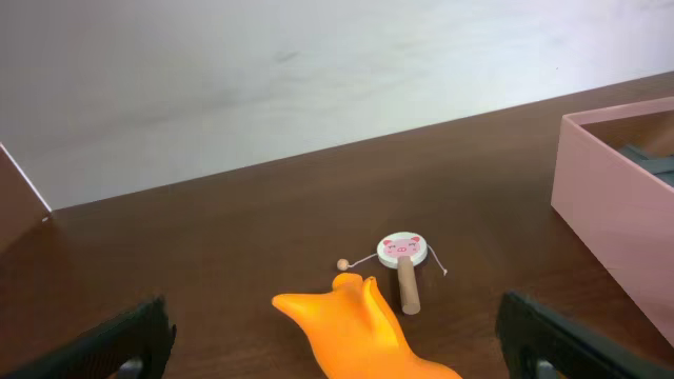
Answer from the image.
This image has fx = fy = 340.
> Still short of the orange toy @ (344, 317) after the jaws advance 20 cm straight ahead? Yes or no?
no
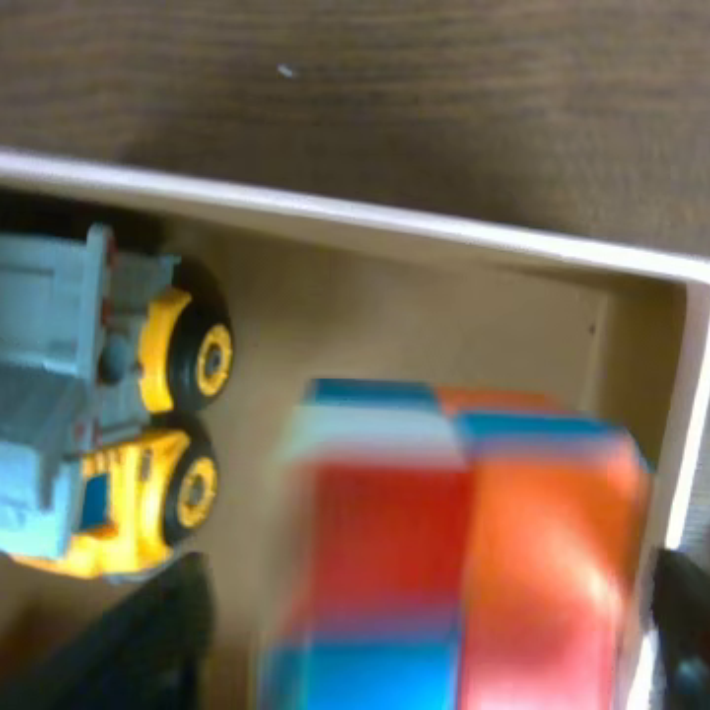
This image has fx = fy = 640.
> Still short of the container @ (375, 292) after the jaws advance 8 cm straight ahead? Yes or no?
yes
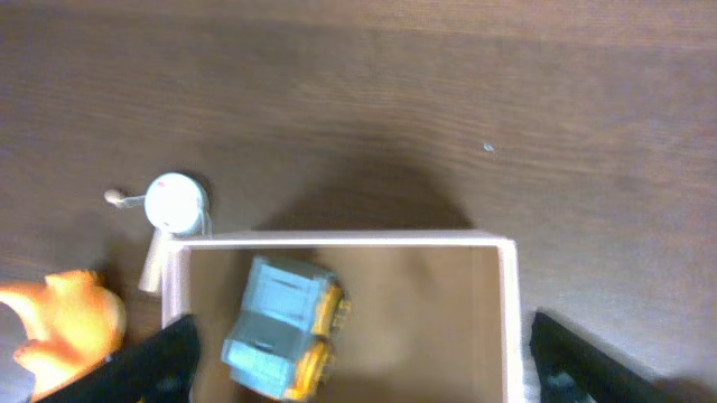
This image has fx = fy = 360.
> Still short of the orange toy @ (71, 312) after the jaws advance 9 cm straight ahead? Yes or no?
yes
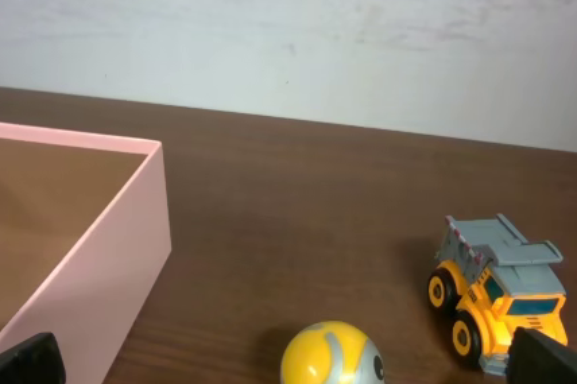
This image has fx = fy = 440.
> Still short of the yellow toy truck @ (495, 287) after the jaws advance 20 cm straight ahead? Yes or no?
no
